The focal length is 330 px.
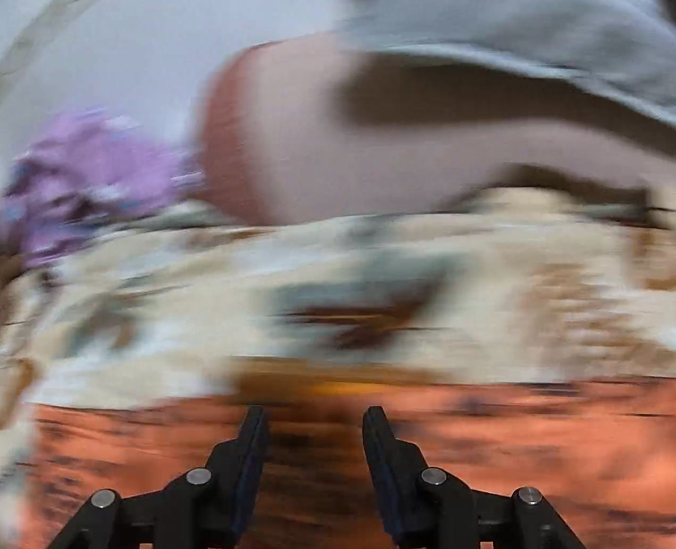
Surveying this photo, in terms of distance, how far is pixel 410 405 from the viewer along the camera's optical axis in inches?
6.83

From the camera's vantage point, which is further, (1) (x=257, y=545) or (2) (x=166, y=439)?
(2) (x=166, y=439)

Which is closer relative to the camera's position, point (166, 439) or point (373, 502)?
point (373, 502)

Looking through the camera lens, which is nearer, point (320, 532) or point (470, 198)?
point (320, 532)

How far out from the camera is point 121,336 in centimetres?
25.8

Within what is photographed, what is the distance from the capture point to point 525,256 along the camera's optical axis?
0.753 ft

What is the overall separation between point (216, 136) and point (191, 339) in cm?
21.4

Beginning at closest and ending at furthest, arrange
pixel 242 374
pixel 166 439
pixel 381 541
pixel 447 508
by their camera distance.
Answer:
pixel 447 508, pixel 381 541, pixel 166 439, pixel 242 374

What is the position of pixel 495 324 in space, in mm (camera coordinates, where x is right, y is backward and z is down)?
(107, -202, 30)

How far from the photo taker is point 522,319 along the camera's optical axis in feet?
0.66

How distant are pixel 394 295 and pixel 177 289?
19.7 cm

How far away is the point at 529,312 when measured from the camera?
0.665 feet

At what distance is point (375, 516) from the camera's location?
0.13m

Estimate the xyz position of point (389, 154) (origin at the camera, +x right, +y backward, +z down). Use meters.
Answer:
(0.047, -0.275, -0.107)

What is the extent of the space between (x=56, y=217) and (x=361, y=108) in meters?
0.38

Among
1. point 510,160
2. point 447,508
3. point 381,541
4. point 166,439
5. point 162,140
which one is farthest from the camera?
point 162,140

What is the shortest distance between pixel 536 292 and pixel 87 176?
458mm

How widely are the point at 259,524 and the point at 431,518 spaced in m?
0.12

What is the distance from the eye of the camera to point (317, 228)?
0.991 feet

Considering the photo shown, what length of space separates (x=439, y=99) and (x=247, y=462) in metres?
0.29

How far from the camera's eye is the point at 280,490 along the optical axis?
0.15m

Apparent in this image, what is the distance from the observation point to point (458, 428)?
15.7 cm

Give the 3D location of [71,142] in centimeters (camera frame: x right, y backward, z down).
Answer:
(-30.0, -26.7, -17.3)
